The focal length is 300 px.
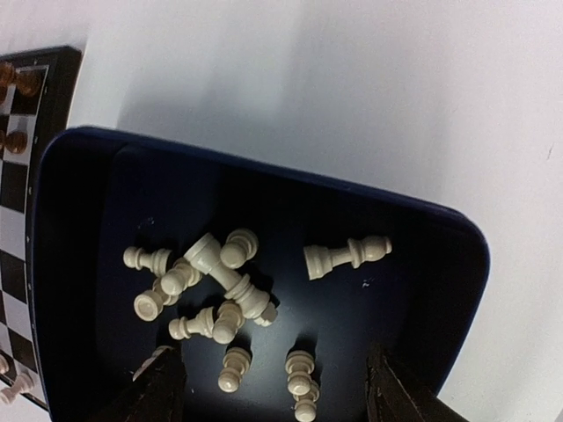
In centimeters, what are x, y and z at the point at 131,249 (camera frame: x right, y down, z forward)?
(-7.6, 2.0, 14.8)

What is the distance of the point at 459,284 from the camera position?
4.02 inches

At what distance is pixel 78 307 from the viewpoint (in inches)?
5.73

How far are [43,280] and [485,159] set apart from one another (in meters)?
0.238

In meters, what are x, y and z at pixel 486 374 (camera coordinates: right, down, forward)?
(0.144, 0.112, 0.151)

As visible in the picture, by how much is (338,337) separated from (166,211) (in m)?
0.115

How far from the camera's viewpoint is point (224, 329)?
13.2 centimetres

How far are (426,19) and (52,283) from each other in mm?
247

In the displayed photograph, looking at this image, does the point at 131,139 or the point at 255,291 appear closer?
the point at 131,139

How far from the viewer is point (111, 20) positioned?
0.149 m

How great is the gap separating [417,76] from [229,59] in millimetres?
102

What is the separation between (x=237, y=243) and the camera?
0.425 ft

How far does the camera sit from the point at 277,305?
0.507 ft

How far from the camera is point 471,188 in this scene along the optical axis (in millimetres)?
143

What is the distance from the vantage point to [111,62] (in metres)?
0.151

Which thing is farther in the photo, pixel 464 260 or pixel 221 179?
pixel 221 179

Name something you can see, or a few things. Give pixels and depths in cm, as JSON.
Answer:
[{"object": "dark blue tray", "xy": [263, 167], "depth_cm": 9.4}]
